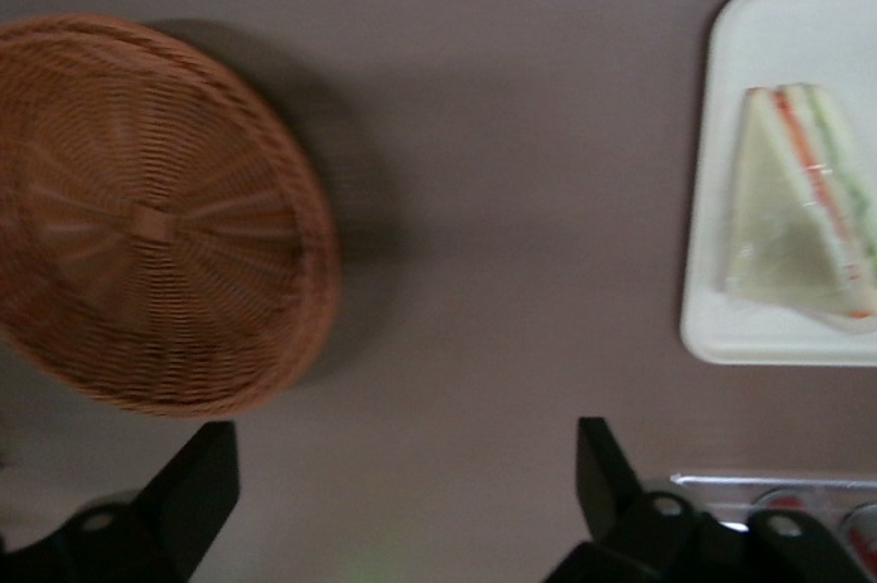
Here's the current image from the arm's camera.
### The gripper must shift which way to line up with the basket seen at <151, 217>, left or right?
Left.

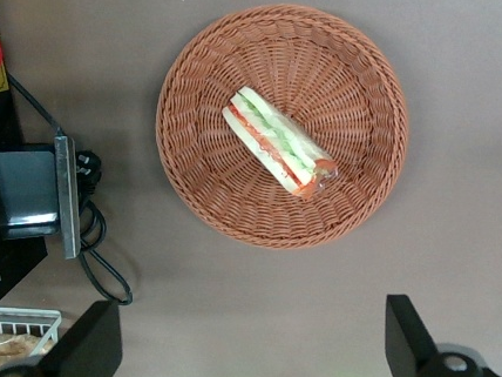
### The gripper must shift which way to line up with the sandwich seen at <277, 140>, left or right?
Left.

